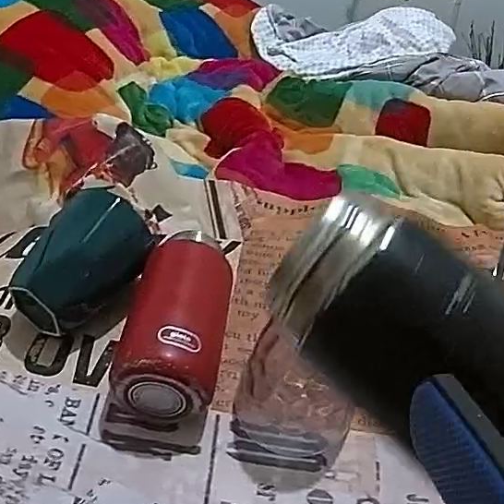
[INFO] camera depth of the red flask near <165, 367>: 0.290 metres.
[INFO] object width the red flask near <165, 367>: 0.056 metres.
